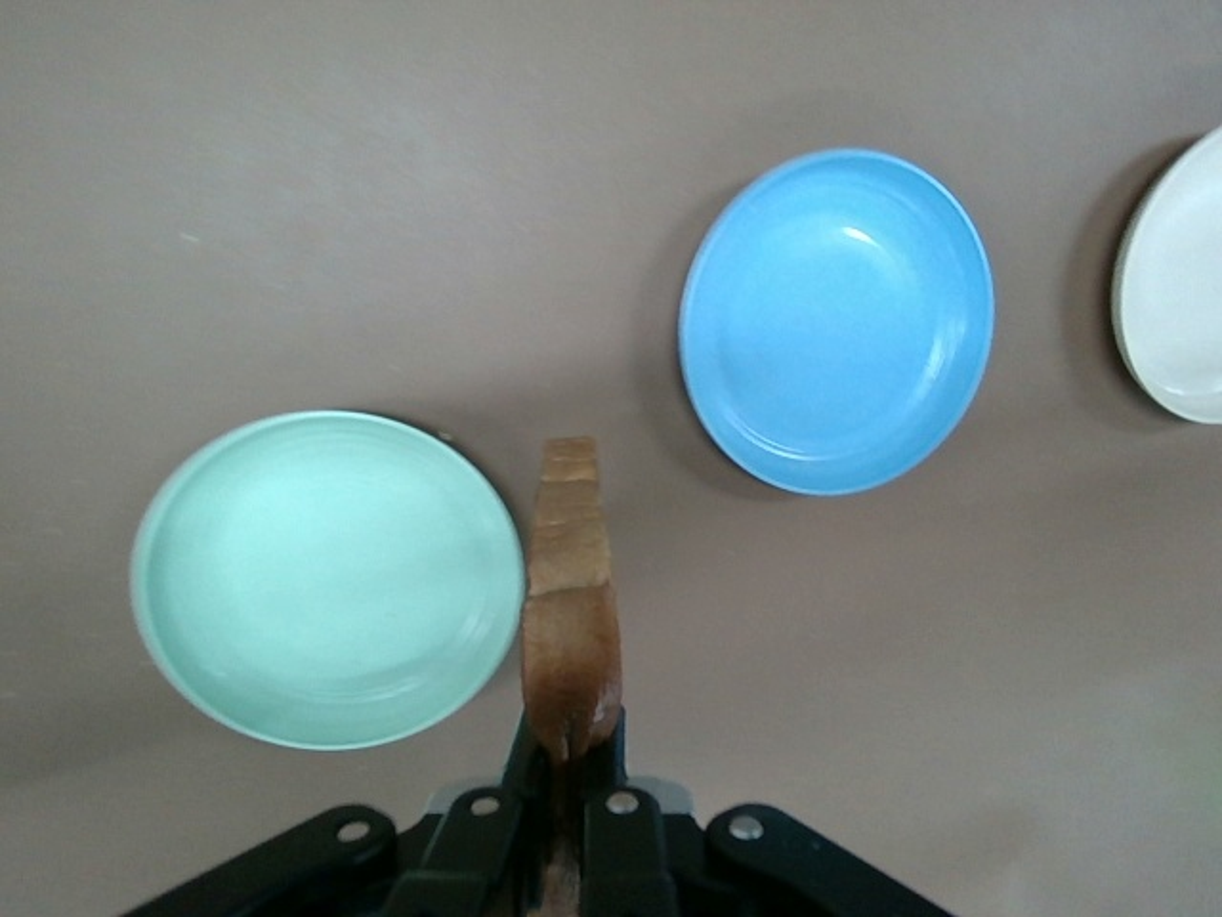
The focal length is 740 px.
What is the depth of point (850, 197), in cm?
43.0
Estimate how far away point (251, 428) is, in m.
0.378
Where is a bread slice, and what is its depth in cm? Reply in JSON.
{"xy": [571, 591], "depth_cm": 14.1}
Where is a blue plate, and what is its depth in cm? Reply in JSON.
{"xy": [839, 321], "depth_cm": 44.9}
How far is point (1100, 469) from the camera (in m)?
0.526
